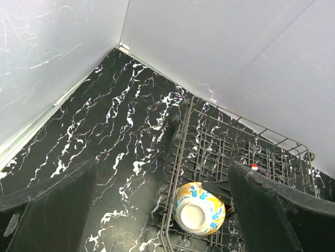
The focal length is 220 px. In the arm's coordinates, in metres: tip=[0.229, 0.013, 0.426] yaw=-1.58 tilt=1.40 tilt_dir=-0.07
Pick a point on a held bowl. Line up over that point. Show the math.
Held bowl: pixel (200, 209)
Where the gripper would land: (95, 233)
Offset right in the image ≈ 0.193 m
Offset up in the image ≈ 0.044 m
Image right, in the arm's axes = (cos(yaw), sin(yaw)) = (cos(-1.58), sin(-1.58)) = (-0.009, -1.000)
Image up, in the arm's axes = (-sin(yaw), cos(yaw)) = (1.000, -0.009)
Move = offset right × image right + offset up × image up = 0.193 × (-0.009, -1.000) + 0.044 × (1.000, -0.009) = (0.042, -0.193) m
New position = tip + move = (0.229, 0.013) + (0.042, -0.193) = (0.271, -0.180) m
Distance to move = √(0.042² + (-0.193)²) = 0.198 m
Already lined up (within 0.02 m)? 0.198 ≥ 0.02, so no
